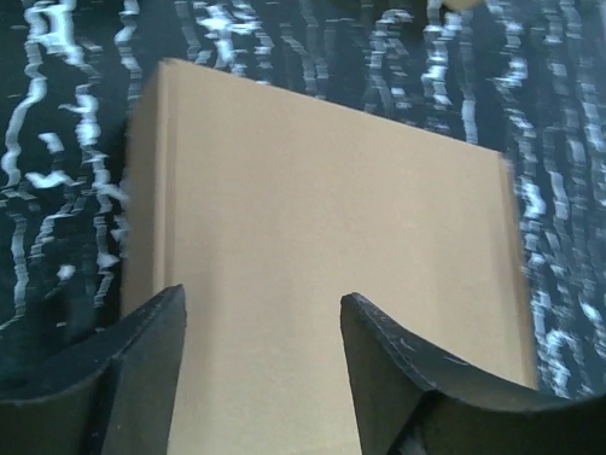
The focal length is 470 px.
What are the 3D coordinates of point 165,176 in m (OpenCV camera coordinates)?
(-0.060, -0.022, 0.204)

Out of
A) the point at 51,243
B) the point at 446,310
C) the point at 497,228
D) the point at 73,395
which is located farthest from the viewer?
the point at 497,228

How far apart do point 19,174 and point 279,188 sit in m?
0.13

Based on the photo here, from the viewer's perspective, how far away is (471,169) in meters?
0.33

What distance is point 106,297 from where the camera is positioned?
0.24m

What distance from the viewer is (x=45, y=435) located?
5.5cm

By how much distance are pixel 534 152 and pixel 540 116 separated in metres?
0.05

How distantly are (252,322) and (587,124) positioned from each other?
0.56 metres

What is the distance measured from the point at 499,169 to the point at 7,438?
1.168ft

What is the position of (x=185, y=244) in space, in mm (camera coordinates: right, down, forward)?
(-51, 7, 202)

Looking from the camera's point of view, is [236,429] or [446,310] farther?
[446,310]

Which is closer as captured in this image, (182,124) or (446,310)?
(182,124)

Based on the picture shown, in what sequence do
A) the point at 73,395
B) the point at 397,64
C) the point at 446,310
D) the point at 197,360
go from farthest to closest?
1. the point at 397,64
2. the point at 446,310
3. the point at 197,360
4. the point at 73,395

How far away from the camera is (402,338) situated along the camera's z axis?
0.10 metres

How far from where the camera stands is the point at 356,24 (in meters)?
0.39

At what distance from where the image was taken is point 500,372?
308 mm

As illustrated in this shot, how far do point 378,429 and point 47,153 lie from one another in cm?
21.6

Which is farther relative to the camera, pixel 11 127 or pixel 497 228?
pixel 497 228

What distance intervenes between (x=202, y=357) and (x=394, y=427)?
0.416 ft

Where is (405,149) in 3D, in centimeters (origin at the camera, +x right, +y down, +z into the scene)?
(6.2, -4.8, 29.6)

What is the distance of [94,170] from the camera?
246mm

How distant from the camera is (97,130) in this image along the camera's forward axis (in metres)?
0.25

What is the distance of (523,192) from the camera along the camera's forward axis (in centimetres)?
48.4
